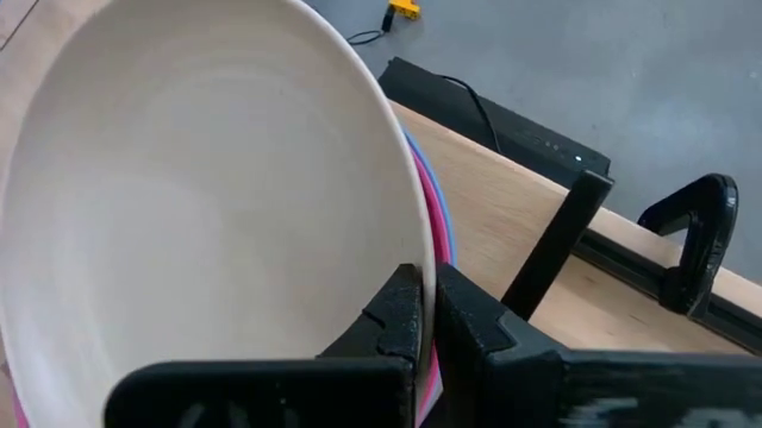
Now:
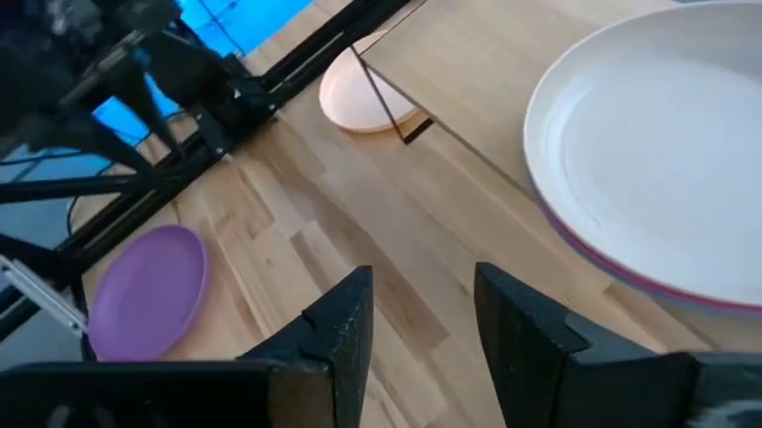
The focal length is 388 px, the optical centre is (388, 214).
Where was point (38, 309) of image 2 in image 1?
out of view
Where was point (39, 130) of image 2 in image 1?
out of view
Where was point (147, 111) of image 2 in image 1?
out of view
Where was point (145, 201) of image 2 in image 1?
out of view
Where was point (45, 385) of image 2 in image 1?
on the gripper
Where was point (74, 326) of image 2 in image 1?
out of view
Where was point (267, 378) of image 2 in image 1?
on the gripper
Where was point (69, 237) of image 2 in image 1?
out of view
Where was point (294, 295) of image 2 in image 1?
out of view
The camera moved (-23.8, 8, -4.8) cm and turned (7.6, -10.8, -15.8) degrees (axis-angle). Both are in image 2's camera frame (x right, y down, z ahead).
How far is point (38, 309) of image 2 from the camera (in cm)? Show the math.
Same point in image 1: out of view, so can't triangulate
Depth: about 61.8 cm
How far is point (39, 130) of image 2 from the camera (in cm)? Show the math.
Same point in image 1: out of view, so can't triangulate
Depth: about 24.7 cm
